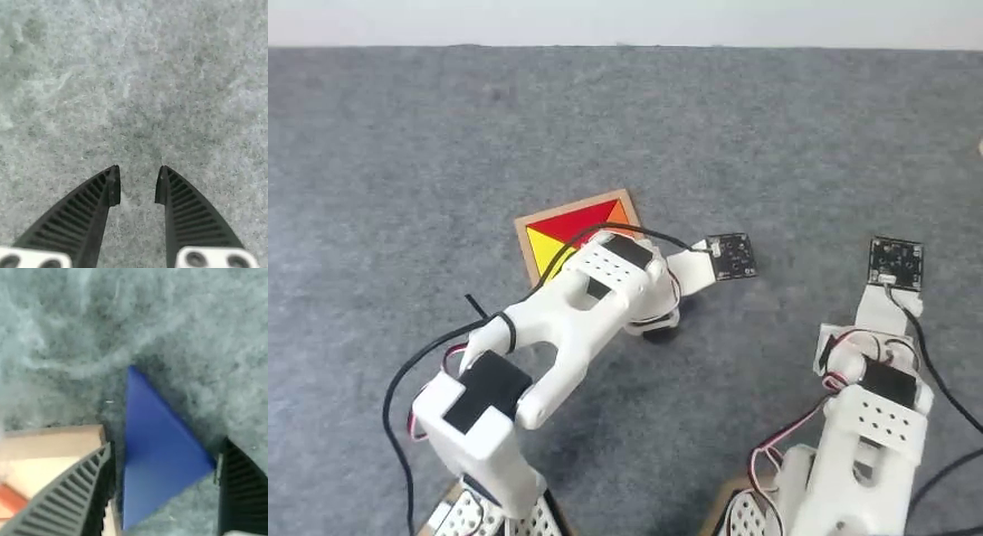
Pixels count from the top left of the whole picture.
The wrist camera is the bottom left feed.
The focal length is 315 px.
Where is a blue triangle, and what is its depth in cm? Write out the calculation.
Position in the image: (157, 446)
Edges: (126, 448), (206, 451)
Apparent span = √((206 - 126)² + (451 - 448)²) = 80 px
Real span ≈ 2.9 cm
Depth = focal length · real span / apparent span = 315 · 2.9 / 80 = 11.4 cm
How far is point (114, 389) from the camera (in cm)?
11.2
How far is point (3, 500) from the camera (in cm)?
12.7
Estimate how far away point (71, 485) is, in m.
0.098
